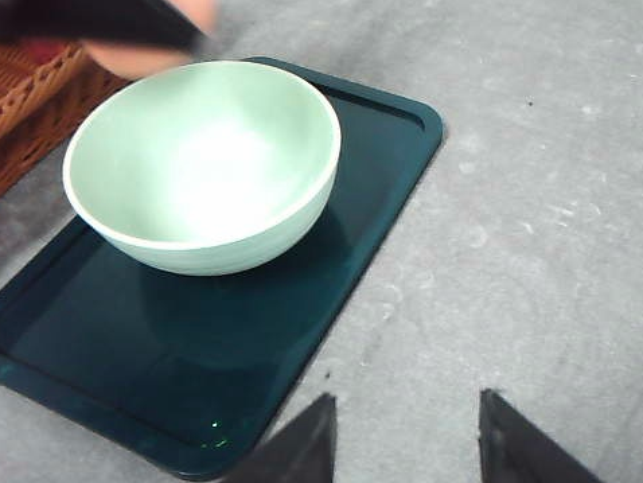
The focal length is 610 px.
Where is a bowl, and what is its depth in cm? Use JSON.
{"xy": [201, 170], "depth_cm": 35.1}
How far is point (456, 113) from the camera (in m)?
0.412
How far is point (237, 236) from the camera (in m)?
0.275
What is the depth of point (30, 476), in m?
0.269
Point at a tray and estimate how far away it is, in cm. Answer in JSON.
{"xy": [174, 365], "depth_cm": 29.7}
